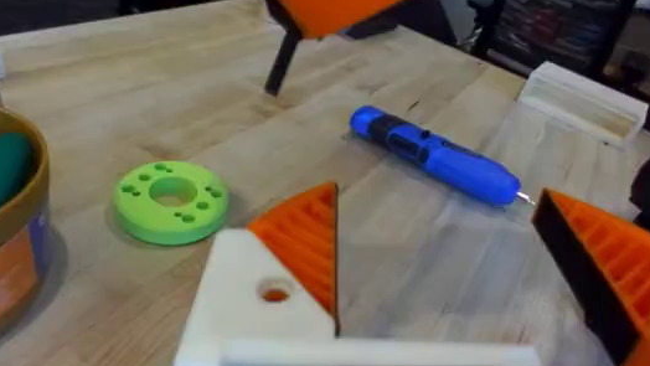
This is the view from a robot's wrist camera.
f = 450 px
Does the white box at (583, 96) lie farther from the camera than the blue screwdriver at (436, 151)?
yes
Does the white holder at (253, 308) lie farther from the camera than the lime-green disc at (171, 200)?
no
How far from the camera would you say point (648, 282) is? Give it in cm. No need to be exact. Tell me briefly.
The distance from the camera to point (648, 282) is 12 cm.
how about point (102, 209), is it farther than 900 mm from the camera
no
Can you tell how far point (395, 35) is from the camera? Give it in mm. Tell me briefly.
Looking through the camera, point (395, 35) is about 909 mm away.
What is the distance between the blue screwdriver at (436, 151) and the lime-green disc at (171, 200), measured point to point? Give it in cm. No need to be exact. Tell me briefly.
Straight-line distance, the blue screwdriver at (436, 151) to the lime-green disc at (171, 200): 28 cm.
